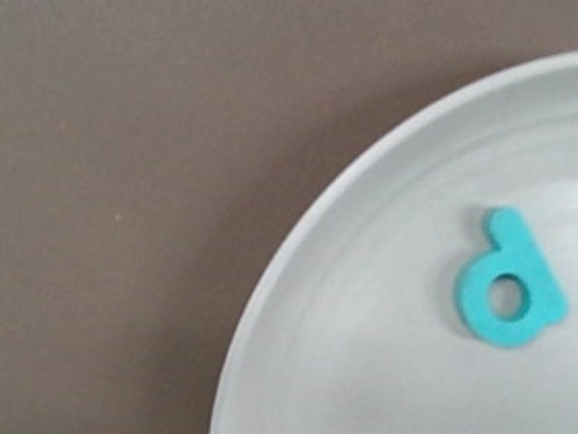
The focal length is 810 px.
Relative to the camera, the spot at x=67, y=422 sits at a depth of 202 mm.
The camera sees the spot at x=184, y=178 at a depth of 198 mm.
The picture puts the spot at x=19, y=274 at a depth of 198 mm.
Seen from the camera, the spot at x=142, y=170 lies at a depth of 197 mm.
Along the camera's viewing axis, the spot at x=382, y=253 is 194 mm out.
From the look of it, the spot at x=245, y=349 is 174 mm from the camera.
